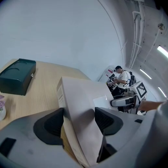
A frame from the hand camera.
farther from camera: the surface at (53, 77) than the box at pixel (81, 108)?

yep

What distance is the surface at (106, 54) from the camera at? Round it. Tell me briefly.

In this image, the depth of the surface at (106, 54) is roughly 117 cm.

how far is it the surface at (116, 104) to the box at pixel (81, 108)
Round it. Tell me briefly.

The surface at (116, 104) and the box at pixel (81, 108) are 15 cm apart.

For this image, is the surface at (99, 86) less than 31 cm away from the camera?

yep

